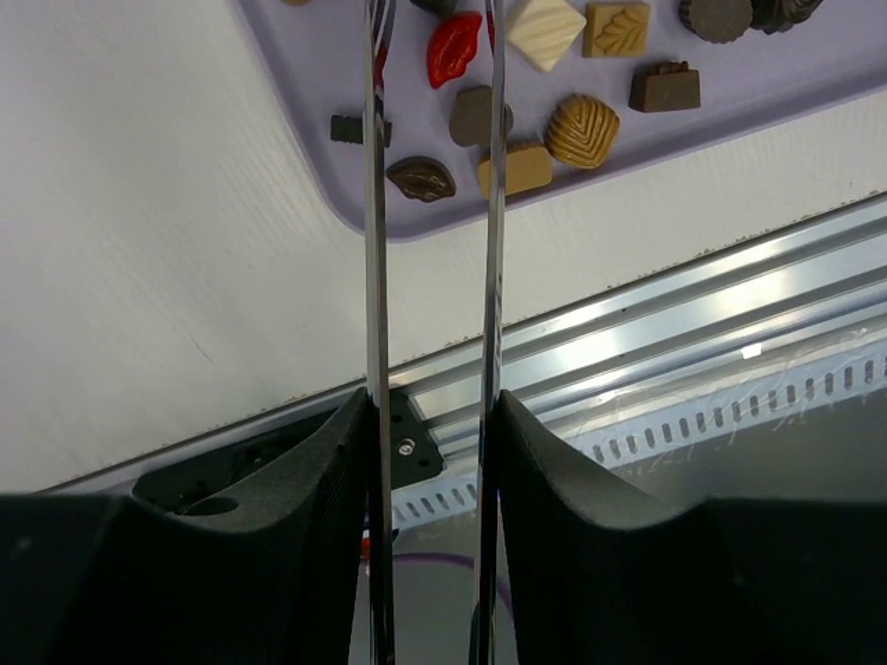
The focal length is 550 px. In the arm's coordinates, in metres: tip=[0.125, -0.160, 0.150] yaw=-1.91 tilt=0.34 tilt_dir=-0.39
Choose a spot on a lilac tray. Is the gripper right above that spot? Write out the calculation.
Lilac tray: at (762, 82)
Going straight down, the gripper lands at: (429, 237)
Error right in the image: about 0.145 m
Error up in the image: about 0.068 m
Image right, in the arm's axes = (cos(yaw), sin(yaw)) = (cos(-1.91), sin(-1.91)) = (-0.333, -0.943)
Image up, in the arm's axes = (-sin(yaw), cos(yaw)) = (0.943, -0.333)
Move = error right * image right + error up * image up = 0.145 * (-0.333, -0.943) + 0.068 * (0.943, -0.333) = (0.016, -0.159) m
Target = tip + move = (0.125, -0.160) + (0.016, -0.159) = (0.141, -0.319) m
Distance to move = sqrt(0.016^2 + (-0.159)^2) = 0.160 m
Lined up (within 0.02 m)? 0.160 >= 0.02, so no
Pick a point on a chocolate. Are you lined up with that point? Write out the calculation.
Chocolate: at (423, 179)
Going straight down, the gripper lands at: (429, 237)
Error right in the image: about -0.002 m
Error up in the image: about 0.028 m
Image right, in the arm's axes = (cos(yaw), sin(yaw)) = (cos(-1.91), sin(-1.91)) = (-0.333, -0.943)
Image up, in the arm's axes = (-sin(yaw), cos(yaw)) = (0.943, -0.333)
Move = error right * image right + error up * image up = -0.002 * (-0.333, -0.943) + 0.028 * (0.943, -0.333) = (0.027, -0.007) m
Target = tip + move = (0.125, -0.160) + (0.027, -0.007) = (0.152, -0.167) m
Distance to move = sqrt(0.027^2 + (-0.007)^2) = 0.028 m
Lined up (within 0.02 m)? 0.028 >= 0.02, so no
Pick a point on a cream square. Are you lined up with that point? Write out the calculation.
Cream square: at (543, 28)
Going straight down, the gripper lands at: (429, 237)
Error right in the image: about 0.044 m
Error up in the image: about 0.088 m
Image right, in the arm's axes = (cos(yaw), sin(yaw)) = (cos(-1.91), sin(-1.91)) = (-0.333, -0.943)
Image up, in the arm's axes = (-sin(yaw), cos(yaw)) = (0.943, -0.333)
Move = error right * image right + error up * image up = 0.044 * (-0.333, -0.943) + 0.088 * (0.943, -0.333) = (0.068, -0.071) m
Target = tip + move = (0.125, -0.160) + (0.068, -0.071) = (0.193, -0.231) m
Distance to move = sqrt(0.068^2 + (-0.071)^2) = 0.098 m
Lined up (within 0.02 m)? 0.098 >= 0.02, so no
